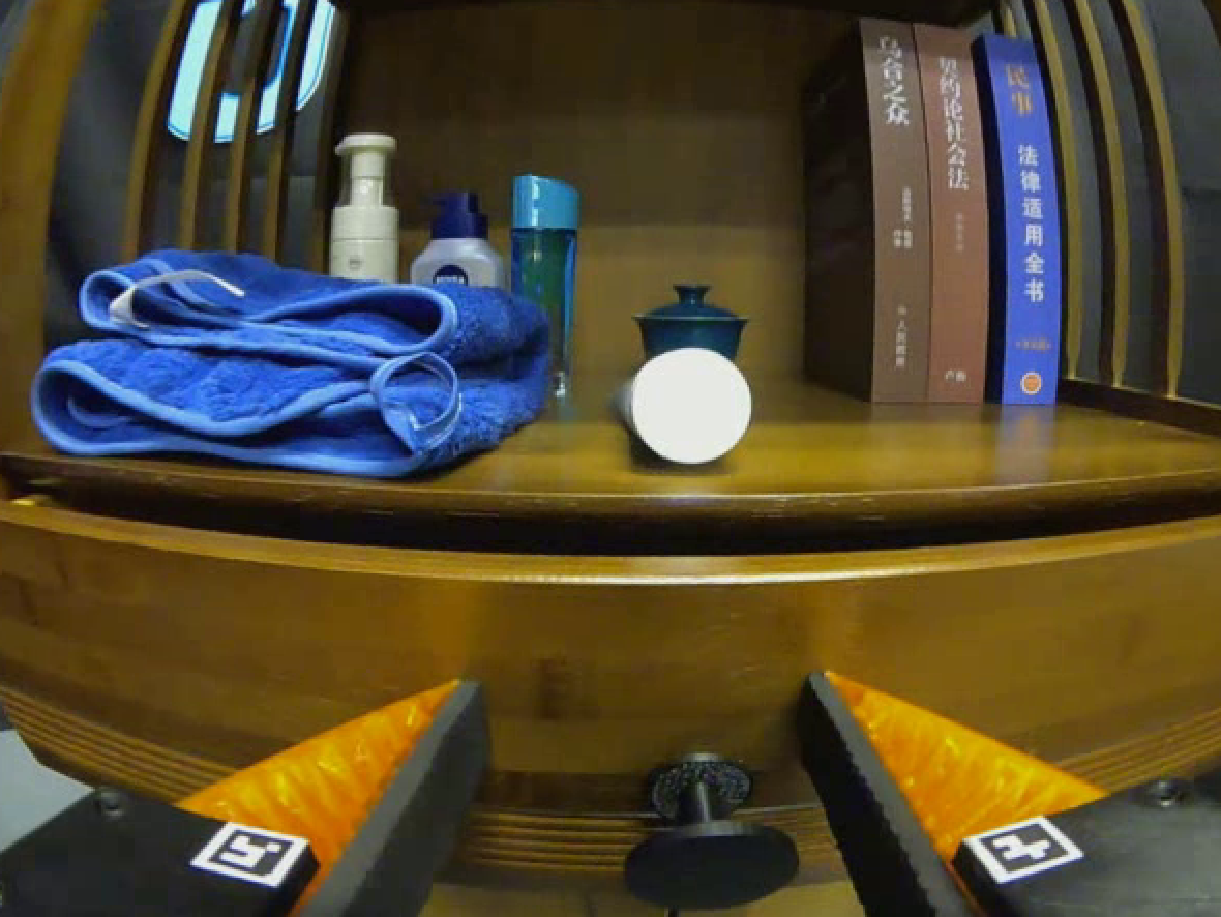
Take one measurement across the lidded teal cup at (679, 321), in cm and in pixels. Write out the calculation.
Actual size ≈ 6.7 cm
Edges: (636, 321), (746, 321)
Size in pixels = 746 - 636 = 110 px
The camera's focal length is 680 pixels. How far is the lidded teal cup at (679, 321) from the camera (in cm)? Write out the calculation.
Depth = focal length * actual size / size in pixels = 680 * 6.7 / 110 = 41.4 cm
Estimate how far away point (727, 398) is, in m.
0.216
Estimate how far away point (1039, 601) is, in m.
0.140
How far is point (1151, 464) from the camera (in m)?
0.202
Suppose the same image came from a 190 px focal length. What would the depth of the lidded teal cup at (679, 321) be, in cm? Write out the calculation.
Depth = focal length * actual size / size in pixels = 190 * 6.7 / 110 = 11.6 cm
